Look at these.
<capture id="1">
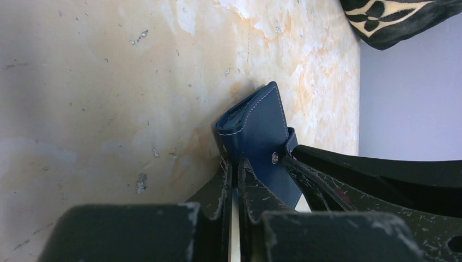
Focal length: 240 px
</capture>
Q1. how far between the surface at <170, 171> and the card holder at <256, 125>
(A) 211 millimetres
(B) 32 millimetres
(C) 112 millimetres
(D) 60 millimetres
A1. D

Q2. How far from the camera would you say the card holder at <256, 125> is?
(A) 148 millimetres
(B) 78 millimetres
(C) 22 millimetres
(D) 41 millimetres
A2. A

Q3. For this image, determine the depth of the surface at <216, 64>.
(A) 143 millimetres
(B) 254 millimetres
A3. A

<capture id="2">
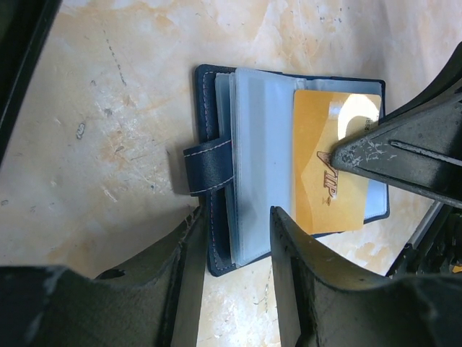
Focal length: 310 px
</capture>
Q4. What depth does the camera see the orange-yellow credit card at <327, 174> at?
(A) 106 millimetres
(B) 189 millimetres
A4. B

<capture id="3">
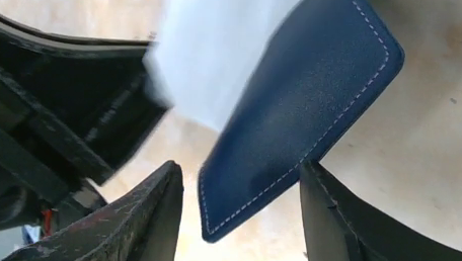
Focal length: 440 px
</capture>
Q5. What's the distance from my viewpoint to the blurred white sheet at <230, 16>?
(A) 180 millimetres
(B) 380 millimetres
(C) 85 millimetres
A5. A

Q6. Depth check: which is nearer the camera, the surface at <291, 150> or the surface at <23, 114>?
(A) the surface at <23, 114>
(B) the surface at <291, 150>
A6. B

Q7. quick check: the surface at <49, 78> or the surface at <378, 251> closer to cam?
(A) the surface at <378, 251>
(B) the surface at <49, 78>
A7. A

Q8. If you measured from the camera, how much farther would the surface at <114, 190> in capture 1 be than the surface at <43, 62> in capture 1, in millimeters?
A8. 20 millimetres

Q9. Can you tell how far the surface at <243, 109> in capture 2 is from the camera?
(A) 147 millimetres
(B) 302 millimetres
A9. A

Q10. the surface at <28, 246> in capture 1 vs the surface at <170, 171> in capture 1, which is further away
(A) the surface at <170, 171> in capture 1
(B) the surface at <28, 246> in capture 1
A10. A

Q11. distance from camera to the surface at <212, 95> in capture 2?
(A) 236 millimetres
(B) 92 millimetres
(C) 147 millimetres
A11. C

